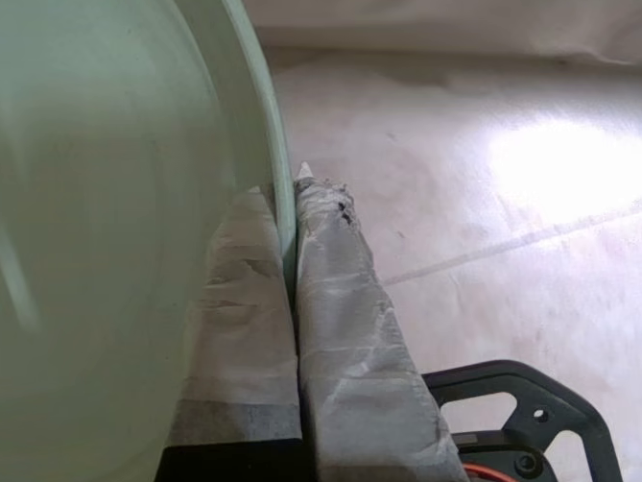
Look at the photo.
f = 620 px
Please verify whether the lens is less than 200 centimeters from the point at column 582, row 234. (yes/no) Yes
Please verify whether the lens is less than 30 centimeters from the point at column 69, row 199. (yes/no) Yes
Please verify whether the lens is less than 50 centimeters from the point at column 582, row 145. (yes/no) No
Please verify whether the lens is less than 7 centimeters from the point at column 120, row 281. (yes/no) No
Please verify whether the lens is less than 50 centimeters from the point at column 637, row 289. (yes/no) No
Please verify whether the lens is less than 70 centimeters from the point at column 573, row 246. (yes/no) No
